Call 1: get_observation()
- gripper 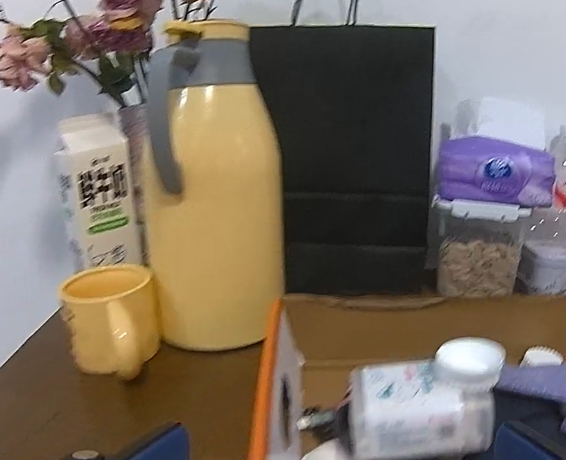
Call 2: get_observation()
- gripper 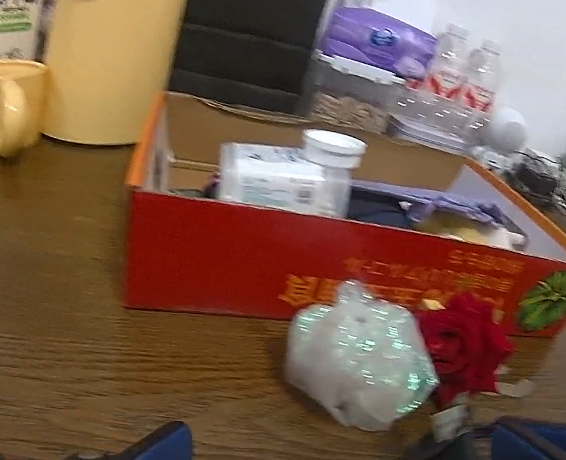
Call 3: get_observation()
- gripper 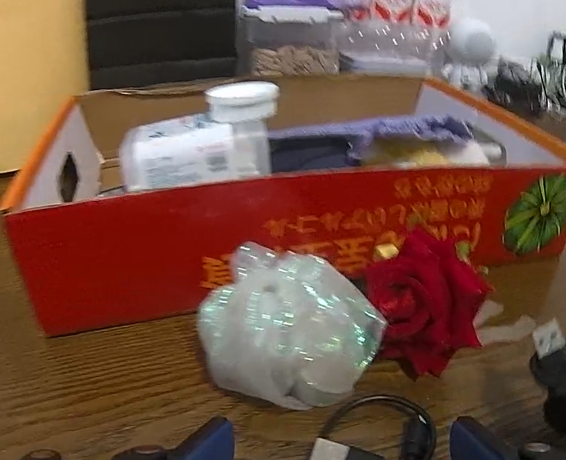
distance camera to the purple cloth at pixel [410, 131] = 26.9 cm.
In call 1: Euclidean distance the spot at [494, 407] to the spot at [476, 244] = 28.6 cm.
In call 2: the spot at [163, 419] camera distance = 19.2 cm.
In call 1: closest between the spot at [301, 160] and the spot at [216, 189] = The spot at [216, 189].
